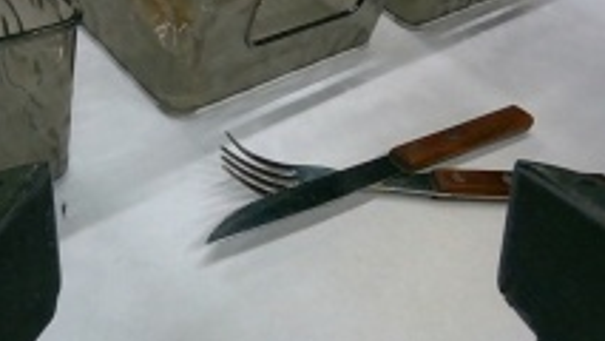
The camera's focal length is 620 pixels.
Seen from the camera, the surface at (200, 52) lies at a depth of 25.7 cm.
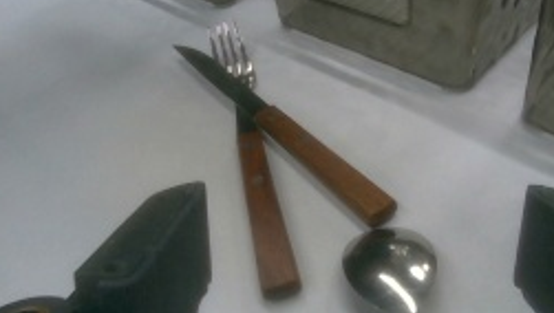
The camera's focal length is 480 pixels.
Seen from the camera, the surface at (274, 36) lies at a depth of 34.0 cm.
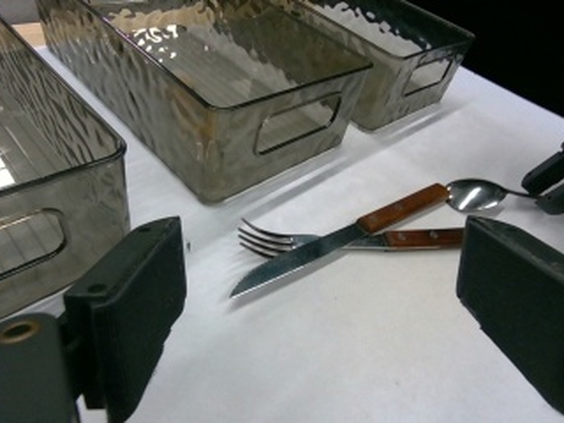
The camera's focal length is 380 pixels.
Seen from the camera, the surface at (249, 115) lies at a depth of 22.3 cm.
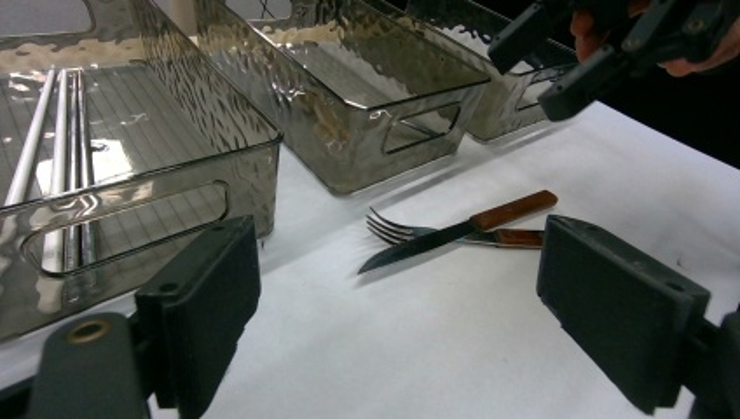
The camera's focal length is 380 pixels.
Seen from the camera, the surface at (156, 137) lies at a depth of 29.5 cm.
